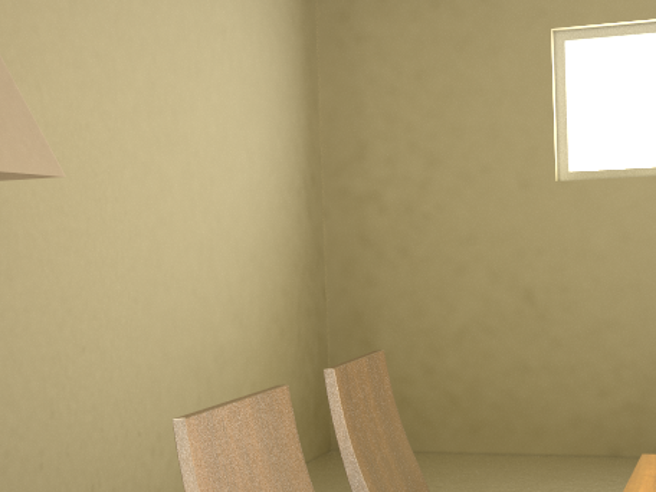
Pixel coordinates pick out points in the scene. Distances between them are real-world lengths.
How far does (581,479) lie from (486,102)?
218cm

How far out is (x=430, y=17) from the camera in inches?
290

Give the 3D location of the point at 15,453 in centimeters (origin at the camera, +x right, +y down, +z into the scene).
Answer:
(-107, 71, 432)

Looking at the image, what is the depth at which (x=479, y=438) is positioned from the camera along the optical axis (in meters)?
7.29

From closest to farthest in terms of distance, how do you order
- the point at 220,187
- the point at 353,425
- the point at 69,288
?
the point at 353,425 → the point at 69,288 → the point at 220,187

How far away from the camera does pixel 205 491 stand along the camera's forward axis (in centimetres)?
150

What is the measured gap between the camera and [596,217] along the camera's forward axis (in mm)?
7077

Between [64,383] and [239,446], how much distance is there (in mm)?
3148

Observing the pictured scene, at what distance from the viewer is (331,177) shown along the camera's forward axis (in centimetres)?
756

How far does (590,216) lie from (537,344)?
77 centimetres

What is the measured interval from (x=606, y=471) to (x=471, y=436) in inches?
35.8

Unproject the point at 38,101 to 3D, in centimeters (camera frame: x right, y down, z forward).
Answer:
(-104, -52, 455)

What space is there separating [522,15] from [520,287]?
1518mm

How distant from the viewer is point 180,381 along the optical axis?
5602mm

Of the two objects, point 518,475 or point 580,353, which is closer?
point 518,475

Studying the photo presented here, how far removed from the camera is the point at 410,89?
740cm

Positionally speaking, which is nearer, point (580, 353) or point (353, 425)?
point (353, 425)

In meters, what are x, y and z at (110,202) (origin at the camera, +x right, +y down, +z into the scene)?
(-0.86, -0.17, 5.04)

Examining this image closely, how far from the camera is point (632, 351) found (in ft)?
23.0

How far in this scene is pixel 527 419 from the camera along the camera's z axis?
7.21 metres

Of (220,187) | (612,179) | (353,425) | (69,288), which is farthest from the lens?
(612,179)

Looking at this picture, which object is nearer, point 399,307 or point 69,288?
point 69,288

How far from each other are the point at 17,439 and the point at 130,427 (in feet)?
2.74
